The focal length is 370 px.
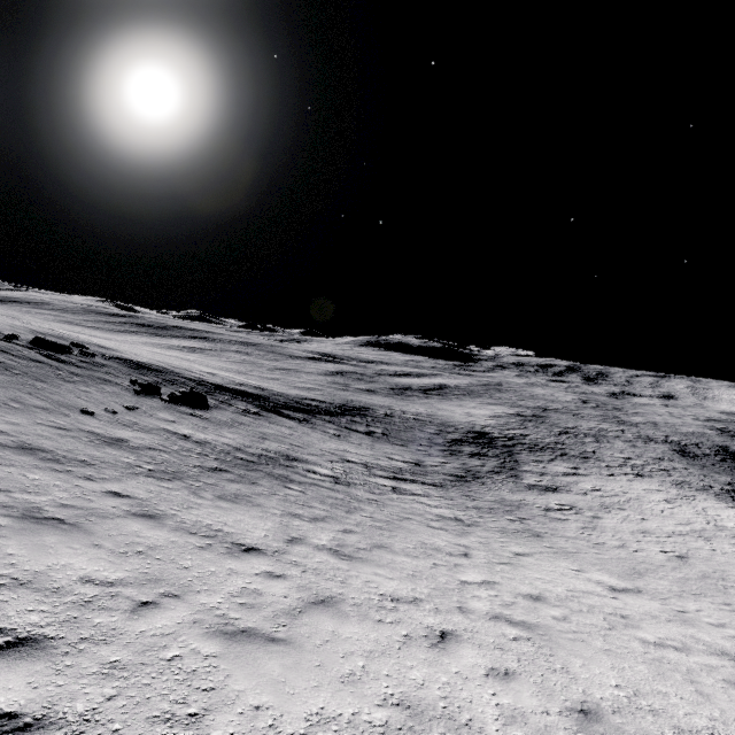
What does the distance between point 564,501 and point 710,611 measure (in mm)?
12207

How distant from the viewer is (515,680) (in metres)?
5.59

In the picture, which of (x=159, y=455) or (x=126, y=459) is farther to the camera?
(x=159, y=455)

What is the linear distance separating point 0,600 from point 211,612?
241cm

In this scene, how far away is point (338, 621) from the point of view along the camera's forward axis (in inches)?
234

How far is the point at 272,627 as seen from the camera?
532 centimetres

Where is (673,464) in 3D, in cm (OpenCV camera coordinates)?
(3022, 958, 3628)

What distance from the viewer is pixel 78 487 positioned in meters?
7.89

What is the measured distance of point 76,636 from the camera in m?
4.12

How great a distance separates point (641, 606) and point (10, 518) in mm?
14635

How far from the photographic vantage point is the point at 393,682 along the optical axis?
15.9ft

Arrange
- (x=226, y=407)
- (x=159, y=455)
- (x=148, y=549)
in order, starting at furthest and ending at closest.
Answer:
(x=226, y=407)
(x=159, y=455)
(x=148, y=549)

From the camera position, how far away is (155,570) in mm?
5895

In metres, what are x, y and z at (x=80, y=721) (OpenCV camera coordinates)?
(-2.50, 3.09, 3.20)

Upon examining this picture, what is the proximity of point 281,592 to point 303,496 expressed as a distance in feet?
22.1

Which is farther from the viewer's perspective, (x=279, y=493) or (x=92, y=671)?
(x=279, y=493)

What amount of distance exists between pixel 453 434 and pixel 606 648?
96.7 feet

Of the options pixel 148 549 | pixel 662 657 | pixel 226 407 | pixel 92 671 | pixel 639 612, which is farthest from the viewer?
pixel 226 407

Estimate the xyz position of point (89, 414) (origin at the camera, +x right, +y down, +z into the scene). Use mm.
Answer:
(-10574, 1766, 13953)

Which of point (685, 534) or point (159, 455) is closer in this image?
point (159, 455)

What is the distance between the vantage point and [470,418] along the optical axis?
153 feet

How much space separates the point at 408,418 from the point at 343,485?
2399 cm

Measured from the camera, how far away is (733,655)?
8.34 meters
